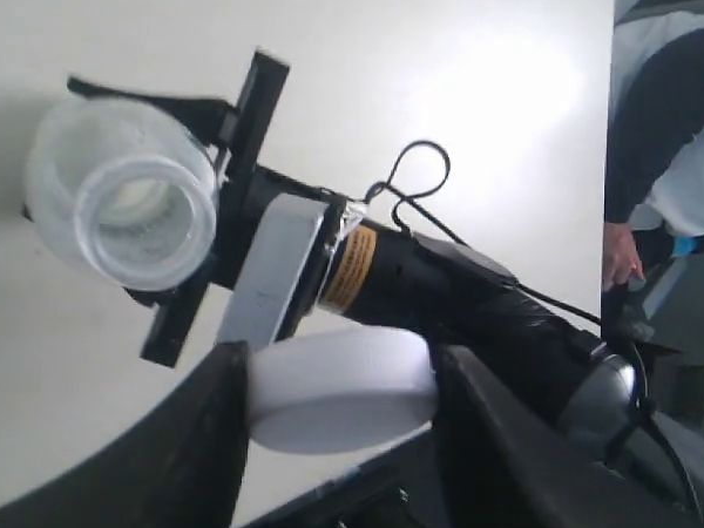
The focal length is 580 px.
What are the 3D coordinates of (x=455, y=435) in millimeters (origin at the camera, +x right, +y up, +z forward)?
(18, -30, 104)

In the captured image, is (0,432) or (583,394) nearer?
(583,394)

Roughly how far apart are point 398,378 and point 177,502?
4.3cm

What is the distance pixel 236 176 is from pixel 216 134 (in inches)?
0.92

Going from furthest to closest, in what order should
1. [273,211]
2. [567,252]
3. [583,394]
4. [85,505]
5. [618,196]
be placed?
[618,196], [567,252], [583,394], [273,211], [85,505]

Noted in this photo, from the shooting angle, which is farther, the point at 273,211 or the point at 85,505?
the point at 273,211

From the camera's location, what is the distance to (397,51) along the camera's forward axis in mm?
489

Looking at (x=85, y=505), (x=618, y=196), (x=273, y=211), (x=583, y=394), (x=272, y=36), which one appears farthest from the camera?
(x=618, y=196)

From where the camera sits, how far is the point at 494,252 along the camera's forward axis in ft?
2.036

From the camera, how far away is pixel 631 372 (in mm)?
284

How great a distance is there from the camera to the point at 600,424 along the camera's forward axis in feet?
0.913

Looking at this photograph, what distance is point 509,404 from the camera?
93 mm

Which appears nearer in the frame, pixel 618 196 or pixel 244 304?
pixel 244 304

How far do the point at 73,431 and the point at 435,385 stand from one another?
350 millimetres

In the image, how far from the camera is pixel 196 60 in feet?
1.265

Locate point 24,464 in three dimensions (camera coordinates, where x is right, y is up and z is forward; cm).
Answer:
(-20.7, -12.6, 37.2)

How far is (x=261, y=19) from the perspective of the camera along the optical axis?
0.407m

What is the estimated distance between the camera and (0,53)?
12.50 inches

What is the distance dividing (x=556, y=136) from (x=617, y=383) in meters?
0.435

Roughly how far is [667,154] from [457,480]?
0.845 metres

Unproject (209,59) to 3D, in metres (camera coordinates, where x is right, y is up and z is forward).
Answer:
(-0.098, 0.141, 0.391)

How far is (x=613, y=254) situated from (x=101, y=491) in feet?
3.078

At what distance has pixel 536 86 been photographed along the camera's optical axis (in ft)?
2.006
